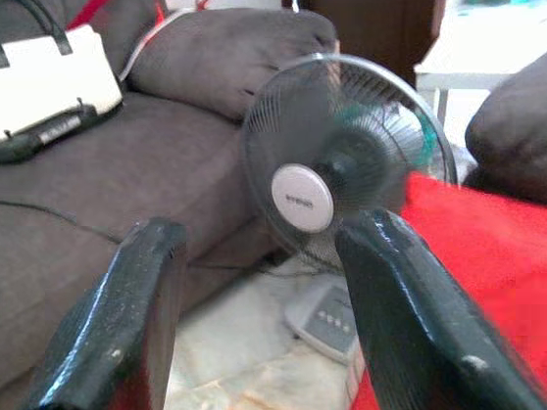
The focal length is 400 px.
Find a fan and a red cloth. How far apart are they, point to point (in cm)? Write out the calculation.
Fan: at (338, 131), depth ≈ 51.5 cm
Red cloth: at (489, 239), depth ≈ 34.1 cm
Gap across the image ≈ 15.2 cm
Depth gap = 51.5 - 34.1 = 17.4 cm
Straight-line distance = √(gap across the image² + depth gap²) = √(15.2² + 17.4²) = 23.1 cm
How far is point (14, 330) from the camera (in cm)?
56.8
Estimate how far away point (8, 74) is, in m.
0.770
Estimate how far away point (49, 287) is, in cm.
58.0
